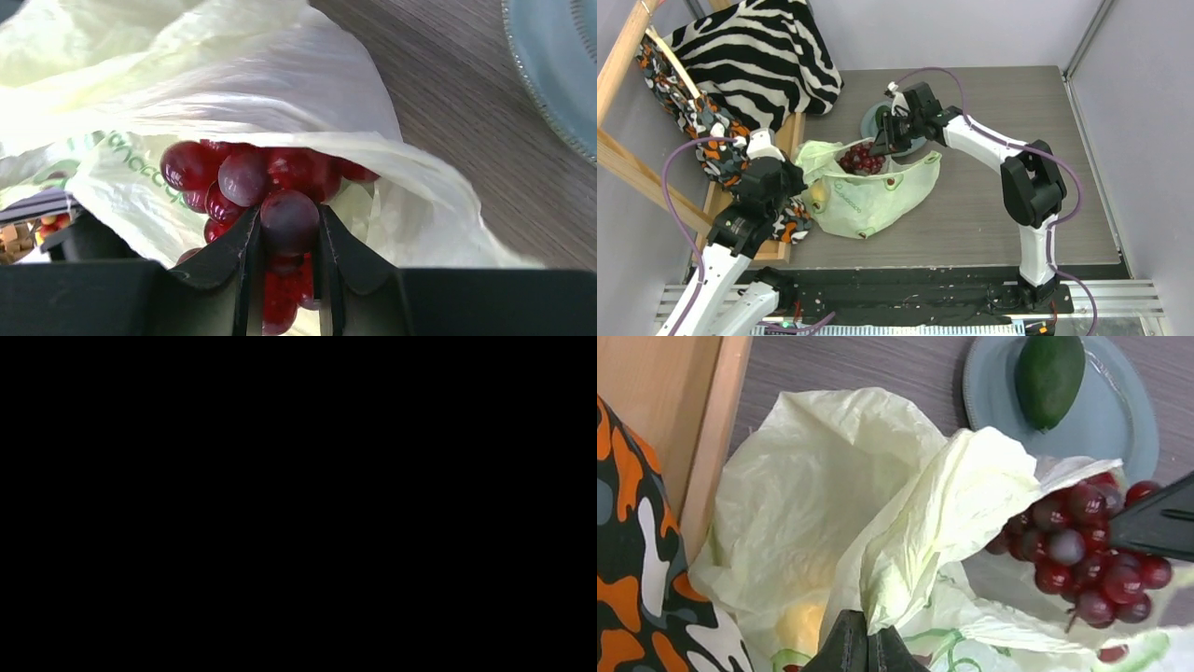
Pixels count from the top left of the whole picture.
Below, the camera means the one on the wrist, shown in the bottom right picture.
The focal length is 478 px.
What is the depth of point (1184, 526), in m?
0.25
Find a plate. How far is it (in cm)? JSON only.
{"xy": [1110, 420], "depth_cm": 47.8}
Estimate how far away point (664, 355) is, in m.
0.35
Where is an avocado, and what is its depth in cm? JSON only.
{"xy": [1051, 372], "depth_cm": 41.0}
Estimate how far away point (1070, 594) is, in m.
0.28
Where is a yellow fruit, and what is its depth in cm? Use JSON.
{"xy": [799, 628], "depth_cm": 24.2}
